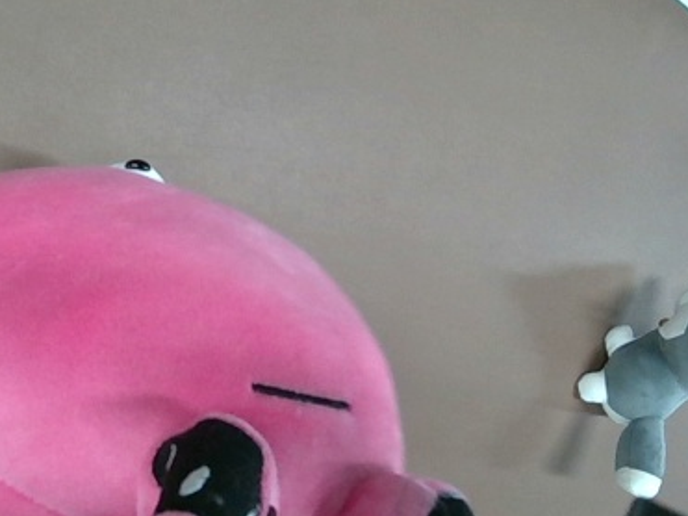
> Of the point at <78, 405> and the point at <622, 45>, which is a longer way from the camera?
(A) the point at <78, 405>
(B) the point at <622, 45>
B
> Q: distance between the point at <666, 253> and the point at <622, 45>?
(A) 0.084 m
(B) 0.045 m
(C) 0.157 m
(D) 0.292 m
D
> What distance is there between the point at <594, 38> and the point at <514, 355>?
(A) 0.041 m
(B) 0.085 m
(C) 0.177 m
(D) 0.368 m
D
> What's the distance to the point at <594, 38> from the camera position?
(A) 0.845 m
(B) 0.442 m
A
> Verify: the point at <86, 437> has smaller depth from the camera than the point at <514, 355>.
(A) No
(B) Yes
B
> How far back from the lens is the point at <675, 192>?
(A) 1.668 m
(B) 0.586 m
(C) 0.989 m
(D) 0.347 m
C
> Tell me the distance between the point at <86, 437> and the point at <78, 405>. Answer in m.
0.008 m
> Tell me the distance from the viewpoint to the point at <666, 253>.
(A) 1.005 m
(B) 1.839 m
A
